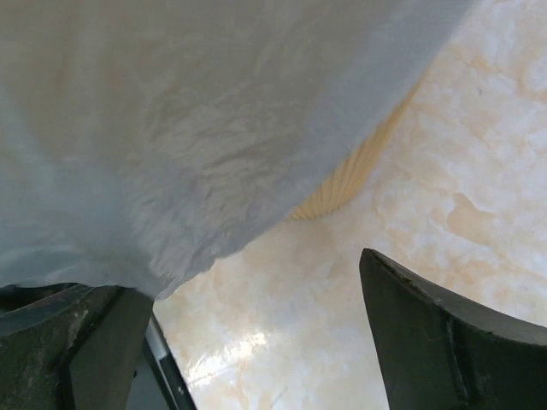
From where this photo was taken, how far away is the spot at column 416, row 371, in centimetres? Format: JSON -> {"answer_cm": 9.7}
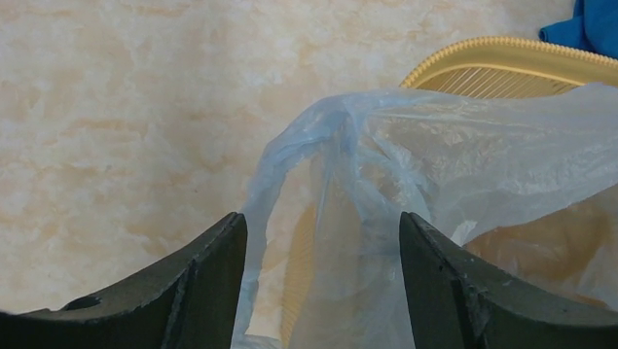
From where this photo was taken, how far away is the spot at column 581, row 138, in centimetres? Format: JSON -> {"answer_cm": 17.2}
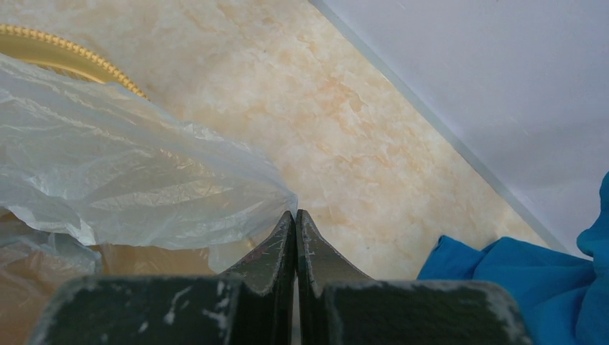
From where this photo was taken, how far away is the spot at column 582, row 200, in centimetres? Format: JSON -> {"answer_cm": 48.7}
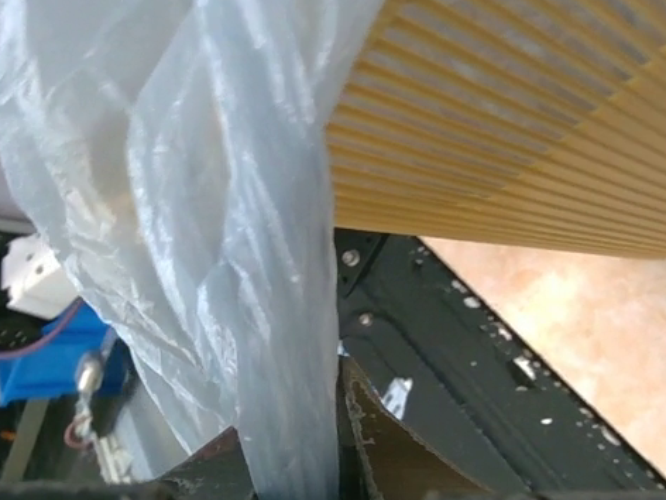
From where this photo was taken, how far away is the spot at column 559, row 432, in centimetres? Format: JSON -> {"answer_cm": 36.3}
